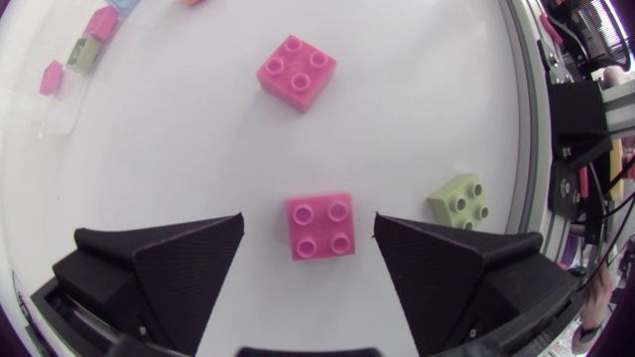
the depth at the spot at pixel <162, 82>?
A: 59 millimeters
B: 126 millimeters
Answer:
B
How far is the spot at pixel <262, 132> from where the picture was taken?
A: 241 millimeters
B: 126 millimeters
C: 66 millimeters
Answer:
B
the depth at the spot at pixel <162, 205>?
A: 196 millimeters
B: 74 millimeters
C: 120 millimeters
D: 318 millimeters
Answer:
C
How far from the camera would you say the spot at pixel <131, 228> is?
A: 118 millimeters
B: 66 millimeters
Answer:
A
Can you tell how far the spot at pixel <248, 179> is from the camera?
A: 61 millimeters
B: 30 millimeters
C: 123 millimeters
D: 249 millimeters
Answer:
C
